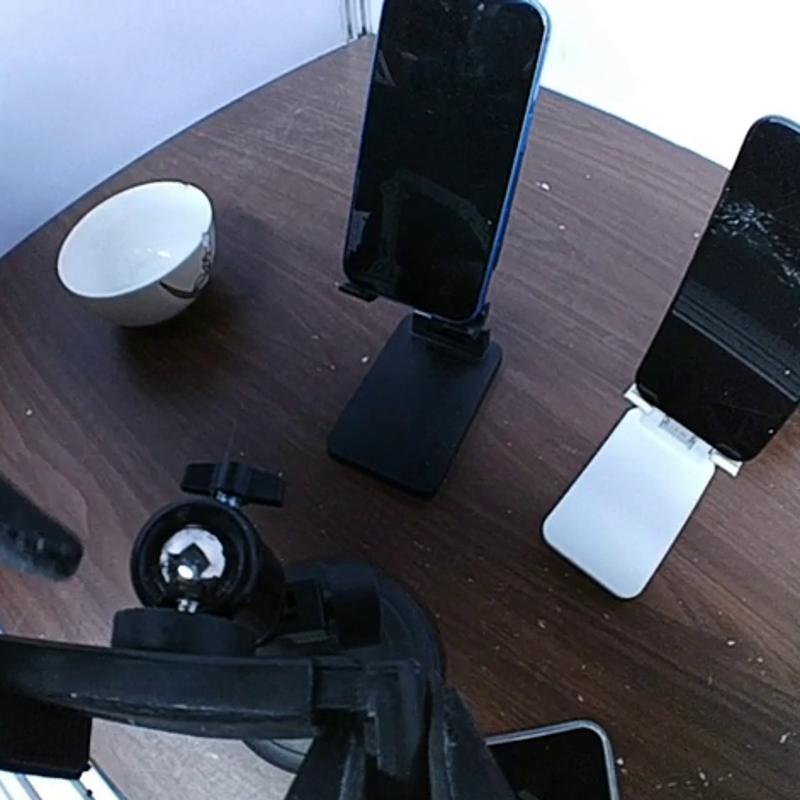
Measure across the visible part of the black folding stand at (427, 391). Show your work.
Physical size ≈ 7.0 cm
Edge pixels: (374, 365), (474, 415)
Size in pixels = √((474 − 374)² + (415 − 365)²) = 112 px
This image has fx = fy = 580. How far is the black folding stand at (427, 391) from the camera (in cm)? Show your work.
Depth = focal length × physical size ÷ size in pixels = 580 × 7.0 ÷ 112 = 36.2 cm
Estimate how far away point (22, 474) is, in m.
0.337
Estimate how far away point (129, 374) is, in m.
0.375
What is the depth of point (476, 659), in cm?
26.9
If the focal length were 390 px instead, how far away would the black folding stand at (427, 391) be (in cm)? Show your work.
Depth = focal length × physical size ÷ size in pixels = 390 × 7.0 ÷ 112 = 24.4 cm
